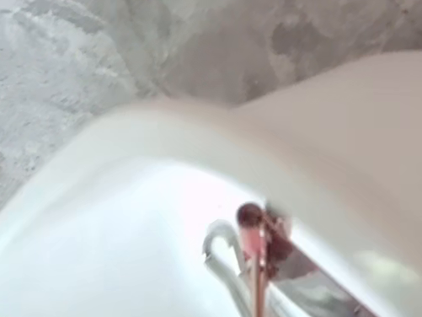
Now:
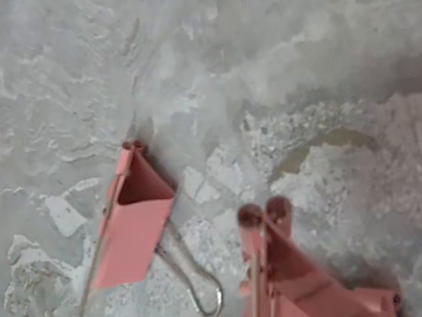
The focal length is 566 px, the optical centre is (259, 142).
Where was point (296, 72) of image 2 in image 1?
out of view
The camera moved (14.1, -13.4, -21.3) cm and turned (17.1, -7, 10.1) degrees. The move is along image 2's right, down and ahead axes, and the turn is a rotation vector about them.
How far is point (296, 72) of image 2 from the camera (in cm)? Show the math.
Same point in image 1: out of view, so can't triangulate
Depth by eye ≈ 14.2 cm
